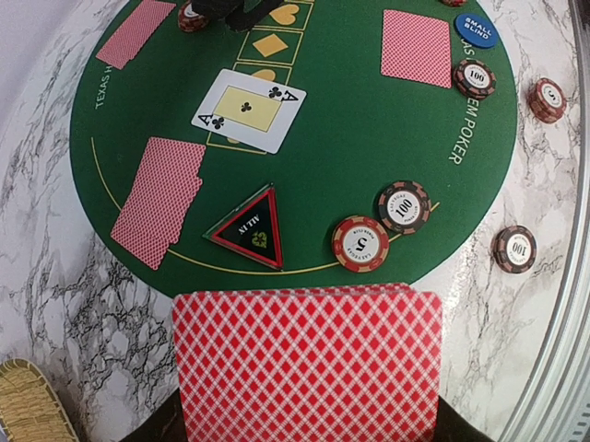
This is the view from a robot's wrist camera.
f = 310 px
From where the picture was taken, pixel (434, 354) is about 2.4 in away.
Looking through the camera, pixel (377, 373) is about 2.4 in away.
The estimated distance from pixel (434, 354) to pixel (149, 401) is 10.9 in.
The scene depth at pixel (149, 401) is 9.3 in.
The camera's distance to pixel (136, 311) comes out to 9.7 in.
From where the picture was taken, pixel (542, 226) is about 8.6 in away.
The Euclidean distance from pixel (542, 226) to pixel (136, 311) measures 14.6 in.
Checking pixel (109, 91) against pixel (254, 397), the one with less depth is pixel (254, 397).
